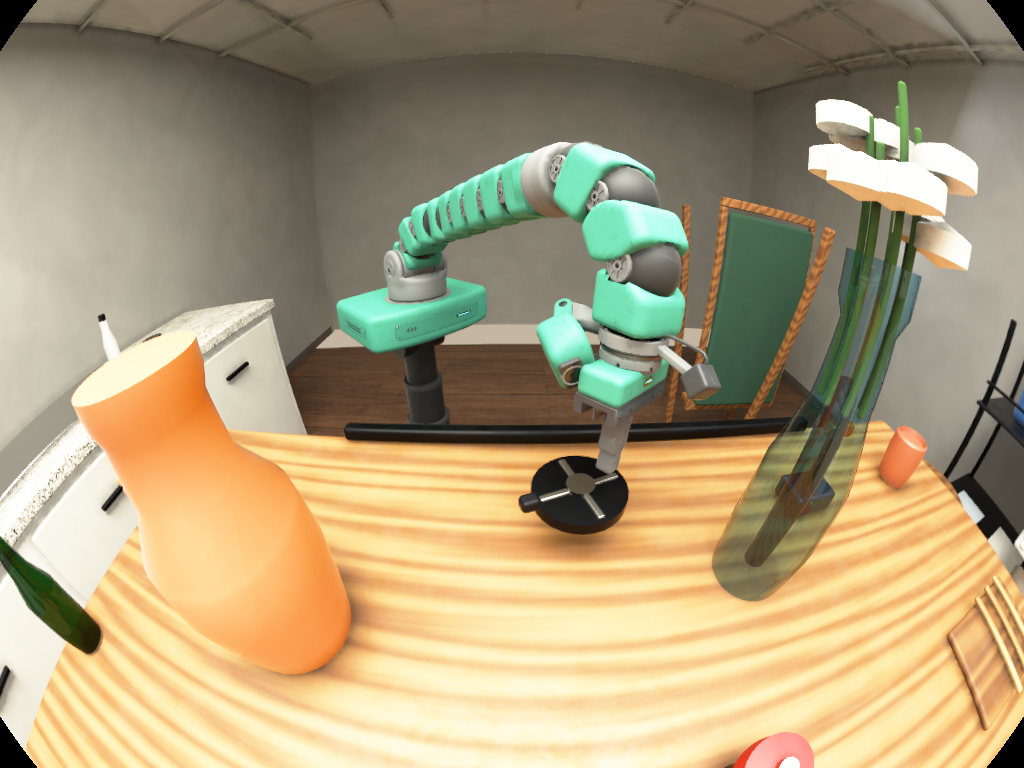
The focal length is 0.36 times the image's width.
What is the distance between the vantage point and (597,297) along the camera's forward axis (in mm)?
330

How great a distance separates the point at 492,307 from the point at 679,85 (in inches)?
116.38

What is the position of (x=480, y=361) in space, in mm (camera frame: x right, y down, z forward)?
(-252, -180, 2936)

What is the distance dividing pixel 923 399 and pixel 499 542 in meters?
2.524

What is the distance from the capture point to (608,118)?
2.642 metres

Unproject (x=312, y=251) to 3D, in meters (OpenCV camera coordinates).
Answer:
(-1.939, -1.288, 3.056)

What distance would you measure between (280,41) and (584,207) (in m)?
2.942

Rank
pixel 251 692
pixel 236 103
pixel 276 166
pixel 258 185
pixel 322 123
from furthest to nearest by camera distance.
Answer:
pixel 322 123, pixel 276 166, pixel 258 185, pixel 236 103, pixel 251 692

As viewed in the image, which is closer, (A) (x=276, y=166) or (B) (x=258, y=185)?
(B) (x=258, y=185)

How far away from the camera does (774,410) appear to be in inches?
88.15

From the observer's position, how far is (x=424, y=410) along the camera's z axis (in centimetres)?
112.0

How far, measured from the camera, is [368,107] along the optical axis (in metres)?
2.566

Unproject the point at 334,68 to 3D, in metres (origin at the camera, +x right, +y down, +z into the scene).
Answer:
(-1.572, -2.795, 2.134)

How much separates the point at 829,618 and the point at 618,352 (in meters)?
0.457

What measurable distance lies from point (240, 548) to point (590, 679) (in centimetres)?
34.1

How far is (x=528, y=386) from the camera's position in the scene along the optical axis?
258.2 cm

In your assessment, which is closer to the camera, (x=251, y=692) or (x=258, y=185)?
(x=251, y=692)

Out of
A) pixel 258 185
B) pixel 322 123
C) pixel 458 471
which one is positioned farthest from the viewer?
pixel 322 123

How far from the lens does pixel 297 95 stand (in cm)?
220.9

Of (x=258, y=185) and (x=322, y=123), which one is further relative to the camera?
(x=322, y=123)

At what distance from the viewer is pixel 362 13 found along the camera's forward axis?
133.3cm

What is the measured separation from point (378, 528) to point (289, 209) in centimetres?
323.5

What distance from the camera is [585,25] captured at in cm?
170.6
